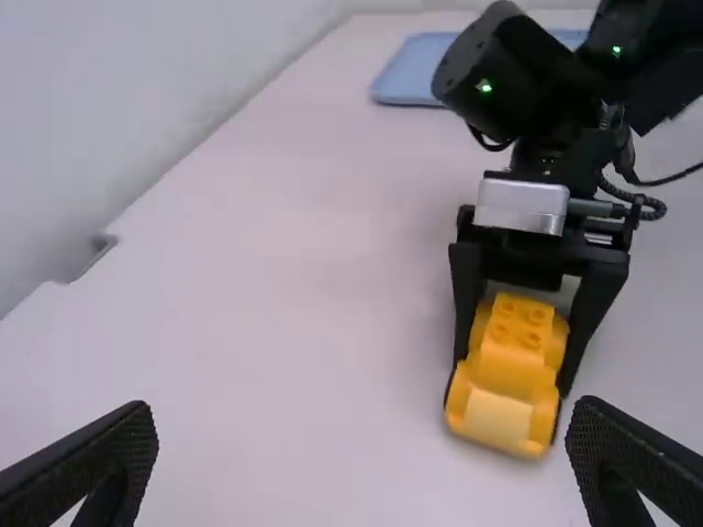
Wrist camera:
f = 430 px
[request] From the camera's viewpoint, is the spot at 397,118 closer in than the spot at 674,395?
[reply] no
[request] The taxi at 508,379 — depth? No need to be exact.
[reply] 230 mm or so.
[request] Tell me the distance between the camera and the spot at 446,296. No need to be exact.
[reply] About 329 mm.
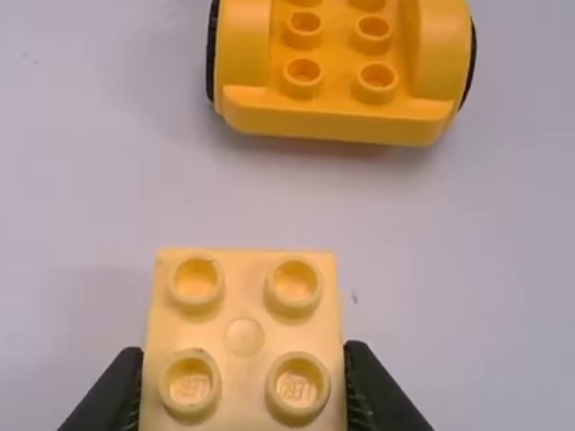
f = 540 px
[request] From the camera's viewpoint, is the yellow two-by-two brick at 243,337 closer in than the spot at 513,163?
[reply] yes
[request] The spot at 240,188 — depth? No need to be exact.
[reply] 131 mm or so.
[request] Tell me the distance between the camera and the spot at 347,331. No need to be exact.
[reply] About 116 mm.
